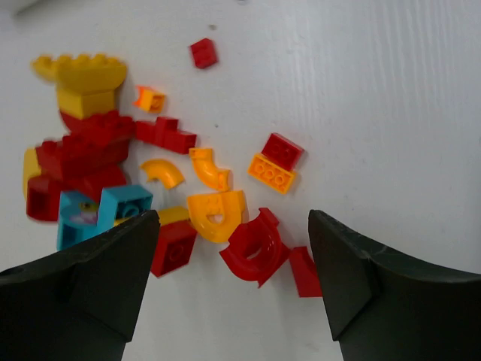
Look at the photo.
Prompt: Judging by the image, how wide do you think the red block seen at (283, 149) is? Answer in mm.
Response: 25 millimeters wide.

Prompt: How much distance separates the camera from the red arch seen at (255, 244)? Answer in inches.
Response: The camera is 8.3 inches from the red arch seen at (255, 244).

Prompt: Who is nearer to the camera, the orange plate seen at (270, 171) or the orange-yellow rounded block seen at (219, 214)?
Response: The orange plate, I think.

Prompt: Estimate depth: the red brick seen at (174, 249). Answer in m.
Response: Roughly 0.213 meters from the viewpoint.

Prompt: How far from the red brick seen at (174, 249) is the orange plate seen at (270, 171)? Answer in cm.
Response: It's about 8.9 centimeters.

